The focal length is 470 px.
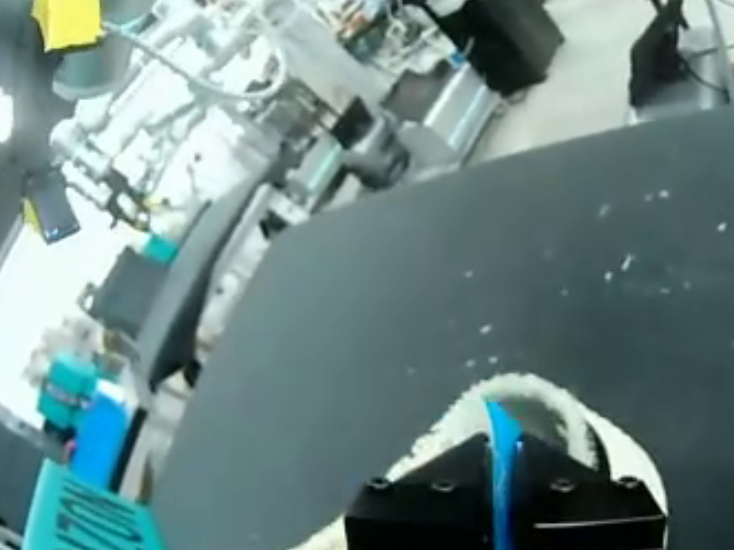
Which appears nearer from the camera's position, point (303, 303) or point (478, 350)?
point (478, 350)

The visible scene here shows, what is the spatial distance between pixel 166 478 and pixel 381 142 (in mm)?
2066

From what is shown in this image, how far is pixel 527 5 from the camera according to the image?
190.6cm

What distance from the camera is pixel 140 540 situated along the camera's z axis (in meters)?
0.401

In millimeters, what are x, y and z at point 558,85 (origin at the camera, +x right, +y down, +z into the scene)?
(800, -850, 1813)

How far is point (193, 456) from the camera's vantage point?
471 millimetres

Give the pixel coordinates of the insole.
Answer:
[500,462]

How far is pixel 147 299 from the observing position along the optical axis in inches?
79.71

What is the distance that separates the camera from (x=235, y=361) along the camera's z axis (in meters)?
0.509

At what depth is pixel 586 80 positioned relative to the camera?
65.88 inches

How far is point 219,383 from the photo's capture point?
0.516 metres

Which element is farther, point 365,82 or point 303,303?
point 365,82

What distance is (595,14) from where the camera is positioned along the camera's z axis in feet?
6.600

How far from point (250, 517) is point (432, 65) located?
2143 millimetres

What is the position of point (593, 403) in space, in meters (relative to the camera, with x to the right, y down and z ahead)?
(0.082, 0.049, 0.155)

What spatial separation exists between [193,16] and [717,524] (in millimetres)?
1556

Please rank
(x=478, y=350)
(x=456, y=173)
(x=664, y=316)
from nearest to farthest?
(x=664, y=316) < (x=478, y=350) < (x=456, y=173)

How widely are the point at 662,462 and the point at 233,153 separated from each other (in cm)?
419.1
